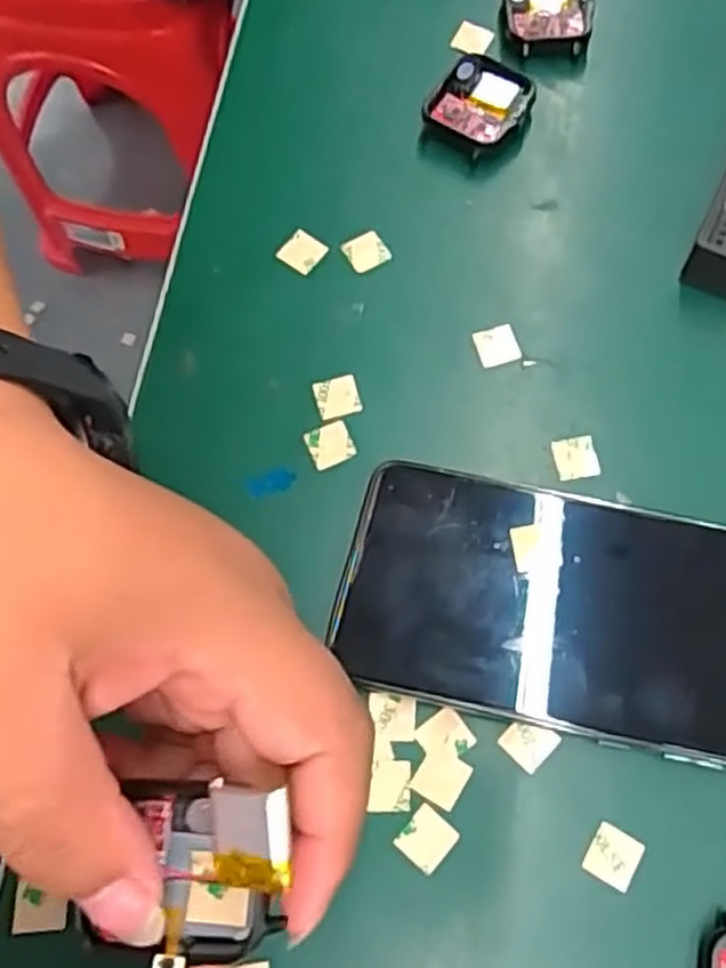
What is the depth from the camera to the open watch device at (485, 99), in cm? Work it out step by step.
Edge pixels: (439, 85), (524, 127)
Actual span parallel to the image plane ~ 4.0 cm
Span in the image = sqrt((524 - 439)**2 + (127 - 85)**2) = 95 px
Focal length ~ 830 px
Depth = focal length * actual span / span in the image = 830 * 4.0 / 95 = 34.9 cm
